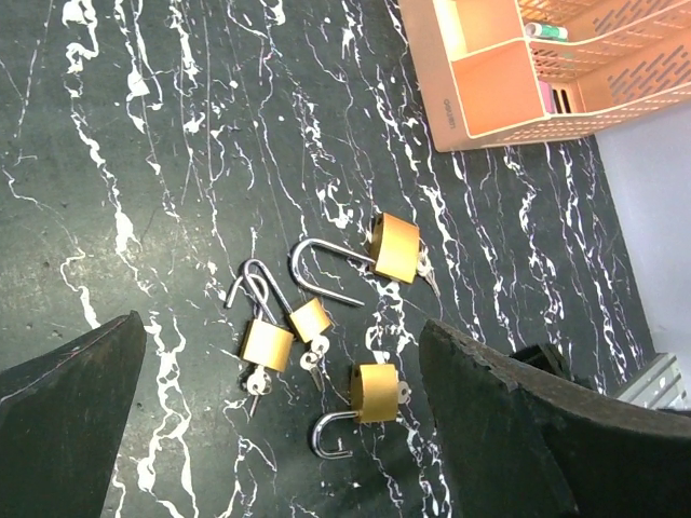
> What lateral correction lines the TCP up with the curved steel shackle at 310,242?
Measured sideways from the fingers, the position of the curved steel shackle at 310,242 is 2.4 cm to the right.
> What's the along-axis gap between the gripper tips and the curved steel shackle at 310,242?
Looking down the gripper's axis, the fingertips are behind the curved steel shackle at 310,242 by 18.1 cm.
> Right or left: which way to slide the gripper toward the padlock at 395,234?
To line up with the padlock at 395,234, the gripper must shift right.
